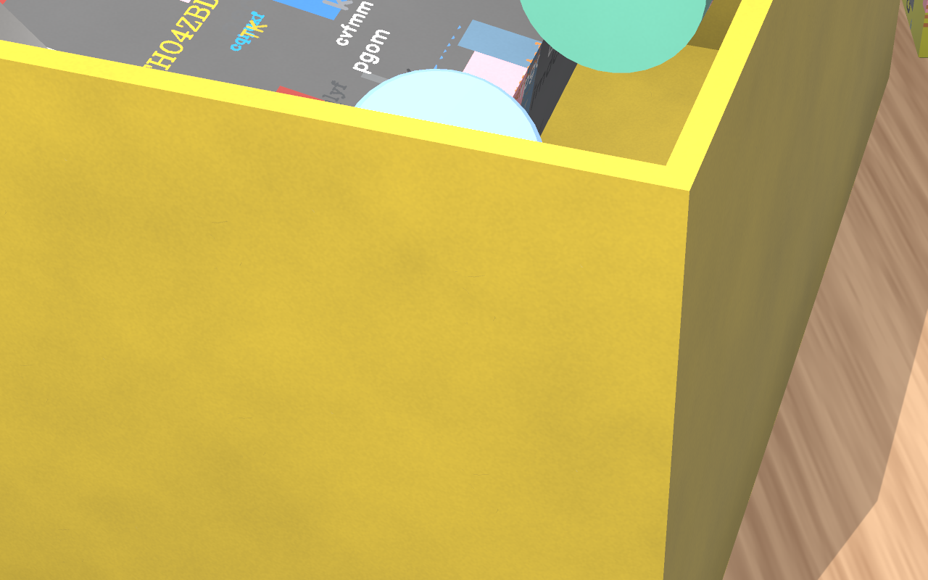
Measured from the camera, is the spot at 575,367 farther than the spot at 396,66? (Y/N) N
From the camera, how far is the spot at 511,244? Looks like 13.2 in.
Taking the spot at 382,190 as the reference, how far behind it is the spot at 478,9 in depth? Roughly 6.9 in.
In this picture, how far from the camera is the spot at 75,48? That's 19.0 in.
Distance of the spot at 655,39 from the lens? About 18.9 in.
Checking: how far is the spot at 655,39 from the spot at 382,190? roughly 6.3 in
